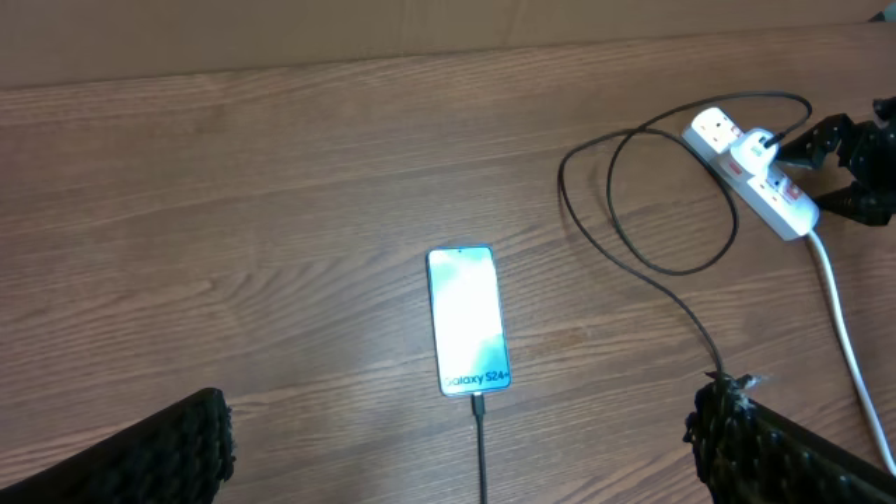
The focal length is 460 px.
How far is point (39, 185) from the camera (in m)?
0.466
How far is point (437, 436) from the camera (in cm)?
46.1
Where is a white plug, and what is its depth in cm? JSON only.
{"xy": [735, 153], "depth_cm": 56.7}
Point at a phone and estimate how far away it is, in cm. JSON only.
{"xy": [465, 298], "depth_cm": 50.0}
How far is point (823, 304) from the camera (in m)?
0.586
